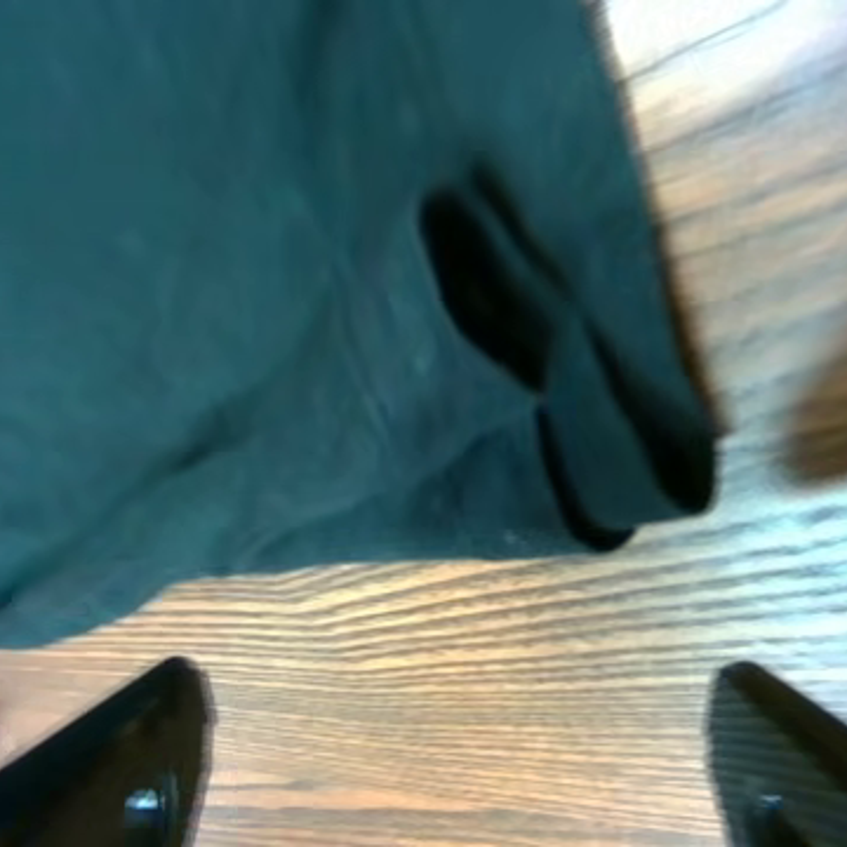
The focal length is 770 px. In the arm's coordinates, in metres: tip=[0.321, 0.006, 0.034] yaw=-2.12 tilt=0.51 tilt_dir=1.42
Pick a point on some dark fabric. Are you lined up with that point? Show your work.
Dark fabric: at (189, 295)
Where the gripper would land: (563, 522)
Offset right in the picture ≈ -0.075 m
Offset up in the picture ≈ 0.021 m
Picture right, in the arm's axes = (cos(yaw), sin(yaw)) = (cos(-2.12), sin(-2.12)) = (-0.522, -0.853)
Picture up, in the arm's axes = (-sin(yaw), cos(yaw)) = (0.853, -0.522)
Move = offset right * picture right + offset up * picture up = -0.075 * (-0.522, -0.853) + 0.021 * (0.853, -0.522) = (0.057, 0.053) m
Goal = tip + move = (0.321, 0.006) + (0.057, 0.053) = (0.378, 0.059) m
Distance to move = sqrt(0.057^2 + 0.053^2) = 0.078 m
Lined up (within 0.02 m)? 0.078 >= 0.02, so no
